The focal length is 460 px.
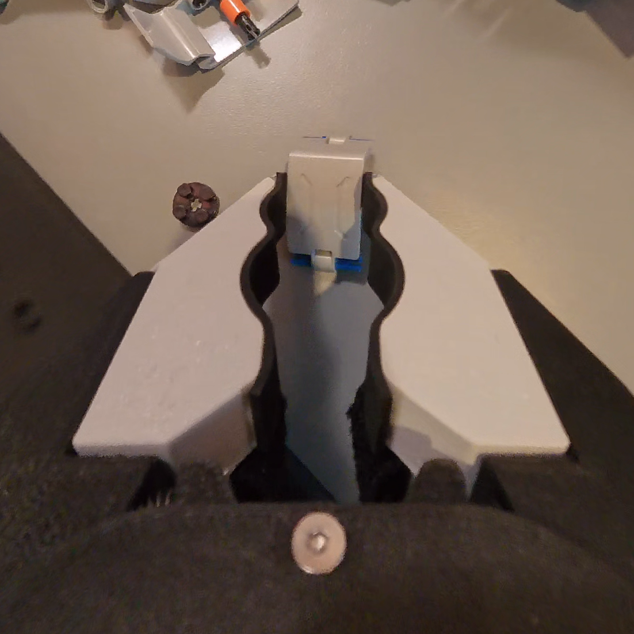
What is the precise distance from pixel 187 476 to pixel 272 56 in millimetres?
146

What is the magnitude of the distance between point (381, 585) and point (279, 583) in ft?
0.033

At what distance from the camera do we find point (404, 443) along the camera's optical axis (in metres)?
0.078

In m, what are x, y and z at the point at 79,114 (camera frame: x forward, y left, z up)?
(0.161, 0.088, 0.076)

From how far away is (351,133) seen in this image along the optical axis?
0.508ft

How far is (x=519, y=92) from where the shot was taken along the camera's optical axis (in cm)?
15.0

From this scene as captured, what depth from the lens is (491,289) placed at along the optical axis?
0.293ft

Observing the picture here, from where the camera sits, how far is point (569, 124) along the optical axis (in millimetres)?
149

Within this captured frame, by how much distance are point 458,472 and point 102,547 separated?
0.138 feet

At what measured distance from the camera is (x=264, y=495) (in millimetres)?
152

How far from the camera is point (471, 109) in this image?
151 mm

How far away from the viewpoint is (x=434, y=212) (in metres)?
0.155

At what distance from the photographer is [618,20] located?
14.5 cm

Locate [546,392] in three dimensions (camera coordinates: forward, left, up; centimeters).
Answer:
(7.3, -3.5, -1.0)

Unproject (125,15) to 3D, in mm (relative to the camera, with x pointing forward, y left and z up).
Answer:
(157, 72, 114)
